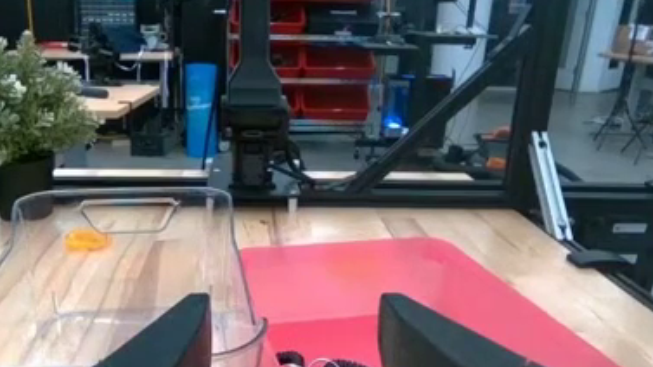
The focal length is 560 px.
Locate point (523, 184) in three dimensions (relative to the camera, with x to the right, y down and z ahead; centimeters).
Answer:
(25.6, 0.3, 78.5)

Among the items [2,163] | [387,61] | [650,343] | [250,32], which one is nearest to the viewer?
[650,343]

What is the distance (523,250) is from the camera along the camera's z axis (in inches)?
26.52

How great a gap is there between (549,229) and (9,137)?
2.112 feet

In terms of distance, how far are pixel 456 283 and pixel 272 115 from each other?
342 millimetres

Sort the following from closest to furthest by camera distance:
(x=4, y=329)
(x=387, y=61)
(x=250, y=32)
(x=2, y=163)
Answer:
(x=4, y=329)
(x=2, y=163)
(x=250, y=32)
(x=387, y=61)

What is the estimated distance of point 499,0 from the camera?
4.083 metres

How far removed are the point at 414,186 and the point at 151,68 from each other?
3.080 m

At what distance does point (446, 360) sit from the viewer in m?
0.080

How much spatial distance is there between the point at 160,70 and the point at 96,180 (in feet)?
9.482

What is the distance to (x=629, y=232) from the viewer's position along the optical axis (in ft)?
2.423

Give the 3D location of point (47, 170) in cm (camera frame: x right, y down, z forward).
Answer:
(-34.3, -1.7, 65.3)

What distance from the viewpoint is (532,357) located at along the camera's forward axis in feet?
1.269

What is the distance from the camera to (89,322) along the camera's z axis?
1.457ft

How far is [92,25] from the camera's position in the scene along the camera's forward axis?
138.43 inches

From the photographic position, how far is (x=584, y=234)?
73.5cm

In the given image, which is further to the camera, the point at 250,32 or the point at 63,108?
the point at 250,32

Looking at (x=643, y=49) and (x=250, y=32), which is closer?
(x=250, y=32)

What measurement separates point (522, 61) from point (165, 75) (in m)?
2.901

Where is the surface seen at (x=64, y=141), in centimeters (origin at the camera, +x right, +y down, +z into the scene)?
(-31.5, -5.2, 64.3)

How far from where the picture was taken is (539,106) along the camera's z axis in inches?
29.43

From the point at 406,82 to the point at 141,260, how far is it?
3421 mm

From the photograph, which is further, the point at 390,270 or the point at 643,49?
the point at 643,49
